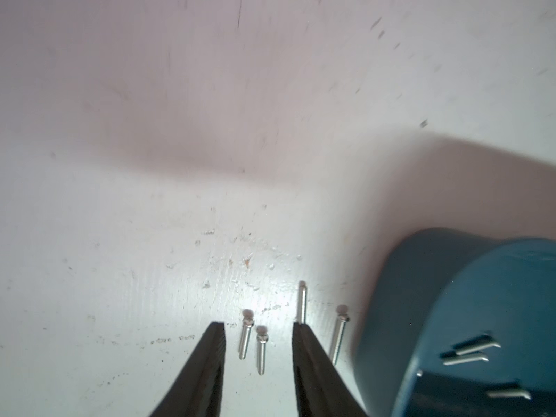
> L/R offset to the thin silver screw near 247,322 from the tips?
0.7 cm left
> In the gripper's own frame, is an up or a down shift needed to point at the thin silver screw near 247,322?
down
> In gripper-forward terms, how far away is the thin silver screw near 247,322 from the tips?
6.2 cm
